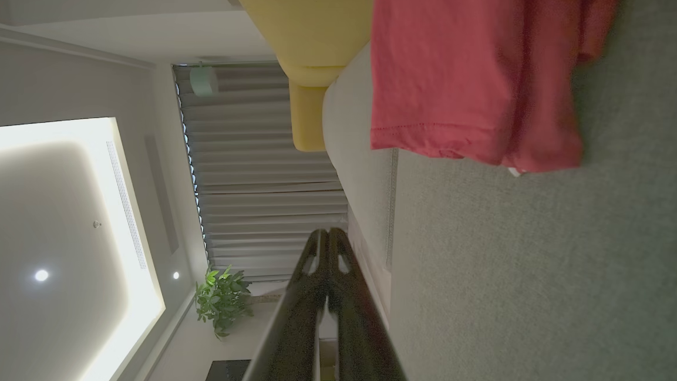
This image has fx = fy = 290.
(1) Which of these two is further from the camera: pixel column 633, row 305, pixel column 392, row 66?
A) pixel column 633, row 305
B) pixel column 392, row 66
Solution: B
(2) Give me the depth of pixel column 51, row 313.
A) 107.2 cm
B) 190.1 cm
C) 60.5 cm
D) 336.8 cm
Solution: B
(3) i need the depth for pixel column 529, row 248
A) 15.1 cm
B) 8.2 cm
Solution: A
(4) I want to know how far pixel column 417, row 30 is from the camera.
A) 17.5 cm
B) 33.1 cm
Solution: A
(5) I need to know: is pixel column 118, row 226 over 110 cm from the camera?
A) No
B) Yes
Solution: B
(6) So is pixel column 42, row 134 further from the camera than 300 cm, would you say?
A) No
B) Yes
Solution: A
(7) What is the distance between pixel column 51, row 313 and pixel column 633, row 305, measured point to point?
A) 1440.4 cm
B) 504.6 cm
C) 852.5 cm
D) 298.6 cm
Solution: D
